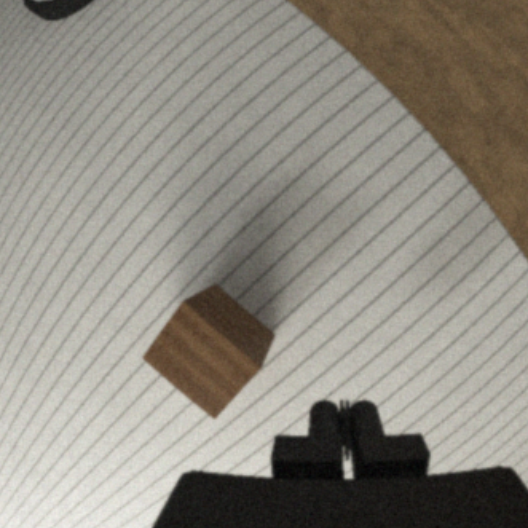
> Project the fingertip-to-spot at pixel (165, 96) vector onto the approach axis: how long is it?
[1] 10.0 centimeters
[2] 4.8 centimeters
2
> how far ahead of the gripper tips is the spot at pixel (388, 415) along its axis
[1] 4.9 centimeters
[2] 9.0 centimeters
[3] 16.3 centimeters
1
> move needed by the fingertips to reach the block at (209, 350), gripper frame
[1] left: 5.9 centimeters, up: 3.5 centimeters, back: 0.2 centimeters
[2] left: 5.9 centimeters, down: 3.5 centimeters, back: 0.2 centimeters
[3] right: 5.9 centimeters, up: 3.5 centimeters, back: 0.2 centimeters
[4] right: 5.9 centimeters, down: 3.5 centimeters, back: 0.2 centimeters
1
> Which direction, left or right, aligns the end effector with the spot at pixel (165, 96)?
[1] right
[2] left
2
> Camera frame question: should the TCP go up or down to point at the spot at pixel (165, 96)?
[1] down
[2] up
2
